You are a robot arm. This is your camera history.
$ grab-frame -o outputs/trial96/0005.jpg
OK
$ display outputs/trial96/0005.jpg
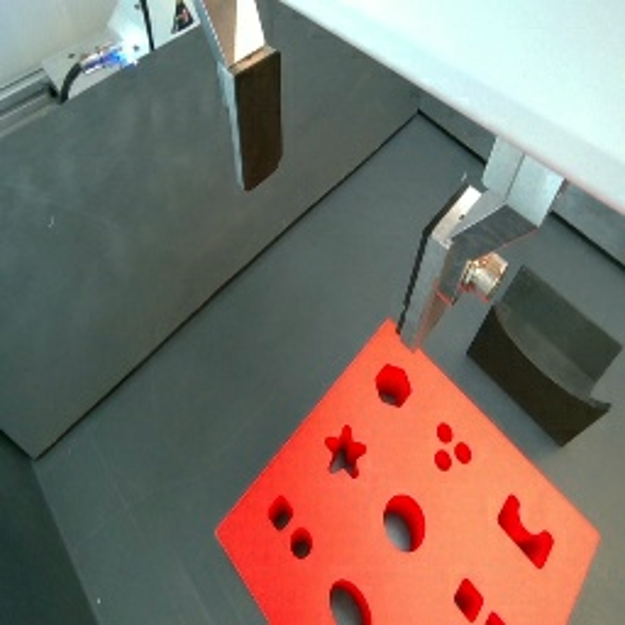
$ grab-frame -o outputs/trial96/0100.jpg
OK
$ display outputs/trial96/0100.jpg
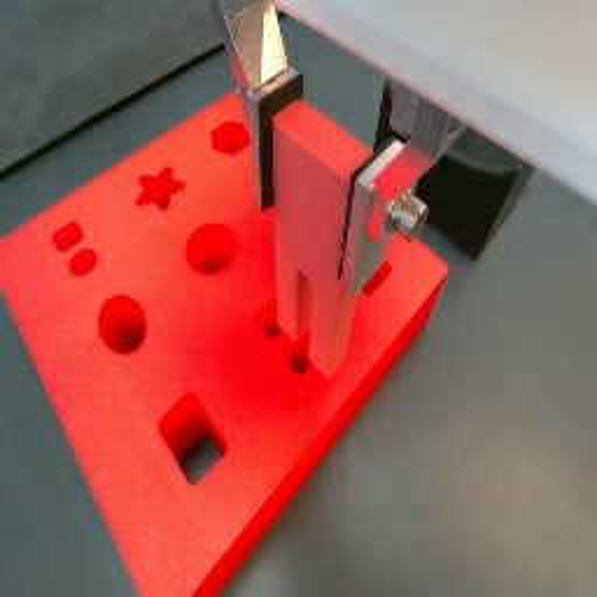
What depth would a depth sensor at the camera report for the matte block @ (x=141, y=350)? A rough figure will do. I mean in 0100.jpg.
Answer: about 0.22 metres
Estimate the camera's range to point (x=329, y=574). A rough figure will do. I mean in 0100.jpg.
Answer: about 0.21 metres
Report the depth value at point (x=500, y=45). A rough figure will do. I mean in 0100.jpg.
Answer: about 0.06 metres
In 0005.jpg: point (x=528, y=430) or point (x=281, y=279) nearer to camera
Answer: point (x=528, y=430)
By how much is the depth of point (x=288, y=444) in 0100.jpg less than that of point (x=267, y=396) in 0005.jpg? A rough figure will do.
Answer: 0.22 metres
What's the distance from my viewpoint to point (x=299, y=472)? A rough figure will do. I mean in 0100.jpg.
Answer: about 0.21 metres
